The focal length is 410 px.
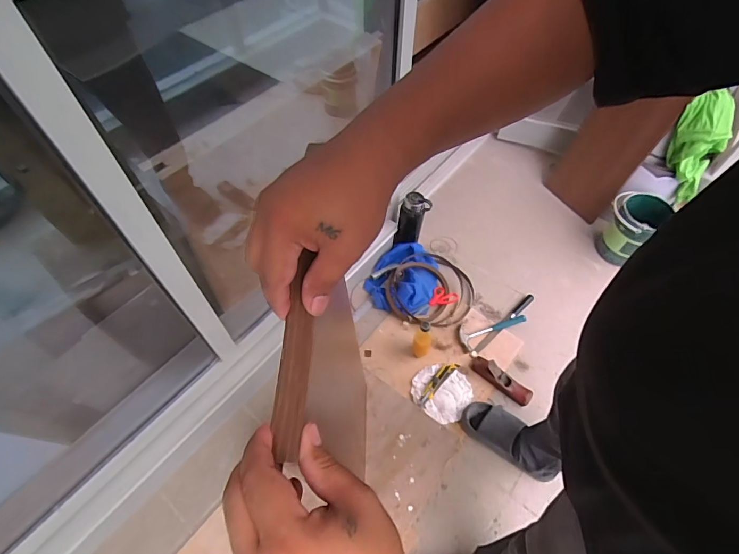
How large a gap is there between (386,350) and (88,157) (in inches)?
37.33

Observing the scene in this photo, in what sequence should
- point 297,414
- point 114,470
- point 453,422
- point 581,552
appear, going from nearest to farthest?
point 297,414 < point 581,552 < point 114,470 < point 453,422

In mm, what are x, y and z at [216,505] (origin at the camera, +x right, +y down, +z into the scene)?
(-406, 607, 1086)

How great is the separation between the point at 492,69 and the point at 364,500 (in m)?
0.295

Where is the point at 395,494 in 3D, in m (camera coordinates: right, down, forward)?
(0.051, 0.430, 0.810)

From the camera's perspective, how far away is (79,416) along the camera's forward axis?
1003mm

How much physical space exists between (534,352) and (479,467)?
0.395 metres

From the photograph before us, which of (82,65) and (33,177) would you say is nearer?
(82,65)

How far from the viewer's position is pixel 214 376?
3.533 feet

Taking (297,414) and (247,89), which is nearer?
(297,414)

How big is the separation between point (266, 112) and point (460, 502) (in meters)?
1.491

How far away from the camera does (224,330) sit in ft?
3.457

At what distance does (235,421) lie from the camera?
3.846ft

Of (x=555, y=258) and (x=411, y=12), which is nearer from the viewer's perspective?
(x=411, y=12)

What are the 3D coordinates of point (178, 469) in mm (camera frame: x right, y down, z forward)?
(-503, 507, 1076)

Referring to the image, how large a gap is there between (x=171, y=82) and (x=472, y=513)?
5.409 feet

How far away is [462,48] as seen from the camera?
11.36 inches

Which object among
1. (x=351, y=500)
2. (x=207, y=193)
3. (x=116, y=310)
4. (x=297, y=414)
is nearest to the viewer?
(x=351, y=500)

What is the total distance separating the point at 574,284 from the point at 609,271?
13.6cm

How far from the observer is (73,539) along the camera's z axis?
94.1 cm

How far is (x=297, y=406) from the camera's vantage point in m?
0.282

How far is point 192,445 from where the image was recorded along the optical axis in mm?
1098

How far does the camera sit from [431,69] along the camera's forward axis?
293 mm
